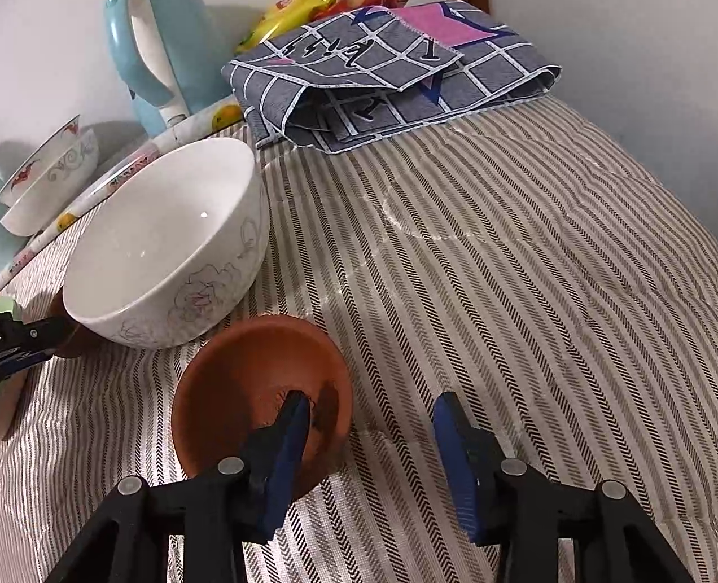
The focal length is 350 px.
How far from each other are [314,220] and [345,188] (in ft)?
0.10

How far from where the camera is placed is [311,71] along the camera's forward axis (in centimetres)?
23.8

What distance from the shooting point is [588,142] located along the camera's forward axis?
0.650ft

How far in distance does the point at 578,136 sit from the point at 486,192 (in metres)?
0.11

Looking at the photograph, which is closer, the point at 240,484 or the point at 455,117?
the point at 240,484

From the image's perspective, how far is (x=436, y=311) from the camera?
14.7 centimetres

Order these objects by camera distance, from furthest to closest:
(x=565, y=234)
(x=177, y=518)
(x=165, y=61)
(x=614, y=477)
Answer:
(x=165, y=61)
(x=565, y=234)
(x=614, y=477)
(x=177, y=518)

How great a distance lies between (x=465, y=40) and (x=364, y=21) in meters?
0.10

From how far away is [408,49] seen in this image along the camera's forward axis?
249mm

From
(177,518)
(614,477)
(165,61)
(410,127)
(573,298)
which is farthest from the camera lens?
(165,61)

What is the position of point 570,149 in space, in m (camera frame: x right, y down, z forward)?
(0.148, -0.103, 0.198)

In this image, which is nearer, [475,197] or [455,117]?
[475,197]

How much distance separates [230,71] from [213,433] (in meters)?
0.30

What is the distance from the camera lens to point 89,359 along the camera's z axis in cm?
18.3

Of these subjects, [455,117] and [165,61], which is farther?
[165,61]

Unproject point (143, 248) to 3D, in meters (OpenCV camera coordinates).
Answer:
(-0.131, -0.028, 0.181)

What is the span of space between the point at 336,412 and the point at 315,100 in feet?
0.76

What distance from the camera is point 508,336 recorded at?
133 mm

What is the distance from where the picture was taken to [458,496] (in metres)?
0.08

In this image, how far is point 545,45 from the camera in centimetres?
32.8

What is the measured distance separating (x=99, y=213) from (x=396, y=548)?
0.23 m

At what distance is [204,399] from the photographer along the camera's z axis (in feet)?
0.39

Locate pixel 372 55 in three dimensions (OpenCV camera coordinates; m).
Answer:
(0.009, -0.208, 0.255)
